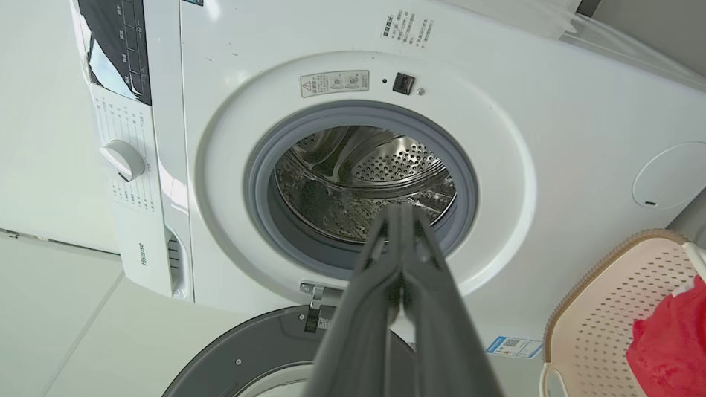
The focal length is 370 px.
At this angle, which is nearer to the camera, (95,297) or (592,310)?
(592,310)

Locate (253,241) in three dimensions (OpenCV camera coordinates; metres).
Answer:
(-0.161, 0.069, 0.618)

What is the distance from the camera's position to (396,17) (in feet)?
1.194

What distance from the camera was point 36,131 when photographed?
4.455ft

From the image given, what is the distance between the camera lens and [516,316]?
2.190 ft

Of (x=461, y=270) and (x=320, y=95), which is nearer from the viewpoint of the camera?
(x=320, y=95)

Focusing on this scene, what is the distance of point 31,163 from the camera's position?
145.4cm

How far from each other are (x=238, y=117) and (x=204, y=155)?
0.078m

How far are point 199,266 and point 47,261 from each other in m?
1.444

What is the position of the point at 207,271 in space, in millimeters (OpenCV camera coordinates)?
(-242, 122, 641)

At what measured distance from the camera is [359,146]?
91.3 centimetres

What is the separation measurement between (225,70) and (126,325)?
130.8cm

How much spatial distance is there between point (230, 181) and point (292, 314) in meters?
0.253

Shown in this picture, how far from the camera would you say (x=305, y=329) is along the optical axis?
63.0 cm

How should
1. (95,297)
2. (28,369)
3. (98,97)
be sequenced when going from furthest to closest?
(95,297)
(28,369)
(98,97)

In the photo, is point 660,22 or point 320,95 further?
point 660,22

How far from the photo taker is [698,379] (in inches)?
14.34

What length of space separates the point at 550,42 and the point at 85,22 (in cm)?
50.3

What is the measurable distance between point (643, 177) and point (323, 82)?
1.449 feet

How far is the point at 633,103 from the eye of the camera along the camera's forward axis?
1.289 feet

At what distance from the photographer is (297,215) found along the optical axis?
664mm

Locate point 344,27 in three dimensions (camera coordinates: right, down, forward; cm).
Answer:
(-0.9, -17.5, 37.6)

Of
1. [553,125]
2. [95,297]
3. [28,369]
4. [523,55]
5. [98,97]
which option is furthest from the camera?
[95,297]
